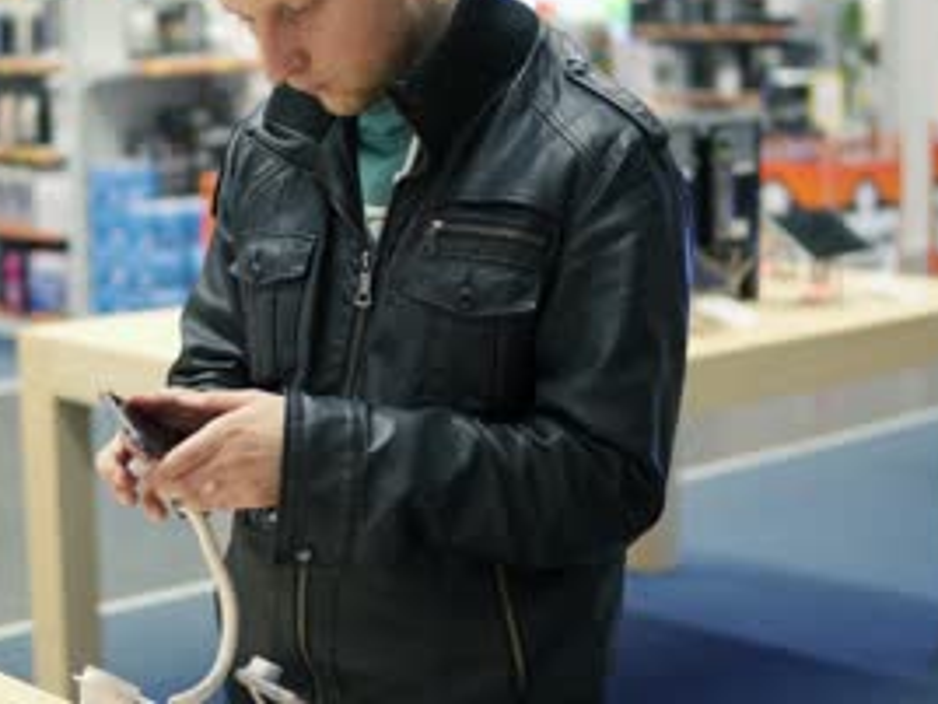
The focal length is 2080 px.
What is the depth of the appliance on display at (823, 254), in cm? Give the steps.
Opposite edges: (790, 208), (834, 294)
Real span ≈ 25.3 cm
Apparent span = √((834 − 790)² + (294 − 208)²) = 97 px
Depth = focal length × real span ÷ apparent span = 2080 × 25.3 ÷ 97 = 542.5 cm
